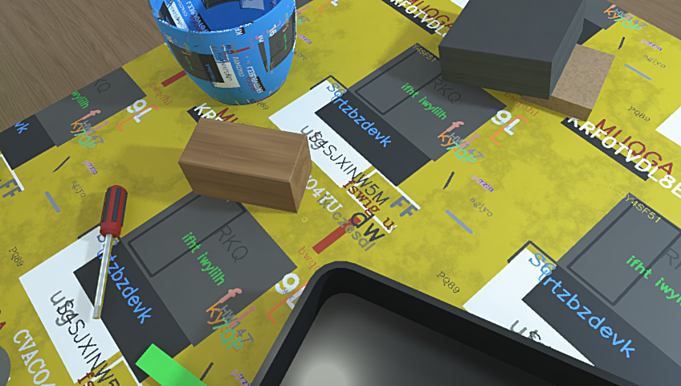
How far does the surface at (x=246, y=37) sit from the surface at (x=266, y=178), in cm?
13.3 centimetres
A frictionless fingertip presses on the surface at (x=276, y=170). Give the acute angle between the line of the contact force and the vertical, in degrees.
0°
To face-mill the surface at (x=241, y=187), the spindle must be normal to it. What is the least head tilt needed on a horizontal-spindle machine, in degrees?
0°
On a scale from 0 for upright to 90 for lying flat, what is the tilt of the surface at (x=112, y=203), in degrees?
82°
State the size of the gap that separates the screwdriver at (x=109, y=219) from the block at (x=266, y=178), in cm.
6.3 centimetres
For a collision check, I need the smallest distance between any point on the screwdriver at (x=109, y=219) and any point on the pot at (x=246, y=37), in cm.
13.0 centimetres
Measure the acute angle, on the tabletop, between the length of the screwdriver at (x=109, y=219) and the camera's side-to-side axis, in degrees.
84°
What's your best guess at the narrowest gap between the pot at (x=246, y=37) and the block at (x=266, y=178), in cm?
4.7 centimetres
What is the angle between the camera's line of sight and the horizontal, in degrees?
57°
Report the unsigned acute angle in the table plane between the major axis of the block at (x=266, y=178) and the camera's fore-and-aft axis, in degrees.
71°
